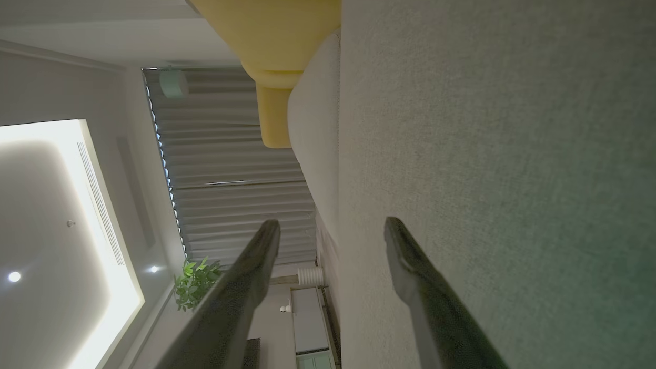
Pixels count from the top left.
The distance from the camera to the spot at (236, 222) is 388 cm.
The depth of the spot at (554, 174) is 9 cm.
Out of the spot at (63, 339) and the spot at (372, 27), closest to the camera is the spot at (372, 27).
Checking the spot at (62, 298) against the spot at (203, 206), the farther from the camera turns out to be the spot at (203, 206).
